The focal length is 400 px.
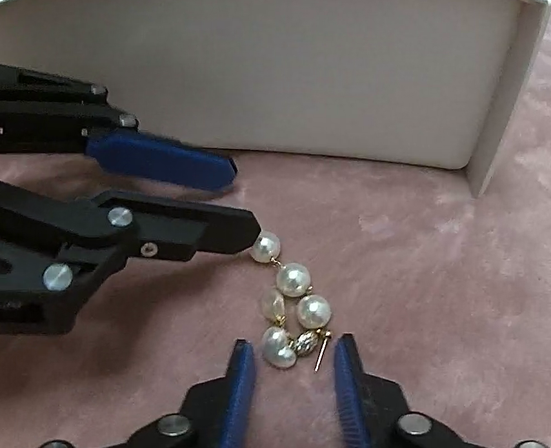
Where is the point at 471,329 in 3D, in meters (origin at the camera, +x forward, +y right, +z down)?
(0.115, 0.064, 0.034)

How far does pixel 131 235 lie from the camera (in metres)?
0.105

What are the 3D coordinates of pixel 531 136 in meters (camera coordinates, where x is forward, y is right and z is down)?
(0.187, 0.144, -0.052)

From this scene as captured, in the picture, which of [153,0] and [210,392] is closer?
[210,392]

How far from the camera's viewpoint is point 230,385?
95mm

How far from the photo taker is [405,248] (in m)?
0.142

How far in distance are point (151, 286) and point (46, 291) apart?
0.065 m

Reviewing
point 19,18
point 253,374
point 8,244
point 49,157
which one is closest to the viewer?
point 8,244

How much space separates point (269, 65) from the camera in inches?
5.97

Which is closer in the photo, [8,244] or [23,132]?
[8,244]

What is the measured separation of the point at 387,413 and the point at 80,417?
0.095 metres

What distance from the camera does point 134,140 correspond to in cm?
13.9

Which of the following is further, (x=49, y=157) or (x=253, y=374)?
(x=49, y=157)

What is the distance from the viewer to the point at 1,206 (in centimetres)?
8.4

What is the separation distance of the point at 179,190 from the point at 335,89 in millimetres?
82

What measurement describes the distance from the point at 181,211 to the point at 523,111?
0.210m

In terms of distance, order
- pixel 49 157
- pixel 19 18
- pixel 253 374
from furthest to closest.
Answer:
pixel 49 157 → pixel 19 18 → pixel 253 374

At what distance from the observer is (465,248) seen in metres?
0.138

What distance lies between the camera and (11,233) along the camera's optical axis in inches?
3.45

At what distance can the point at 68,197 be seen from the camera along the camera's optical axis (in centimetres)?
17.8

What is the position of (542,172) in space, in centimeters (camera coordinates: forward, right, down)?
(16.5, 13.3, -2.8)

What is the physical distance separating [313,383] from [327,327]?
20 millimetres

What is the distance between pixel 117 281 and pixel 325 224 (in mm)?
84
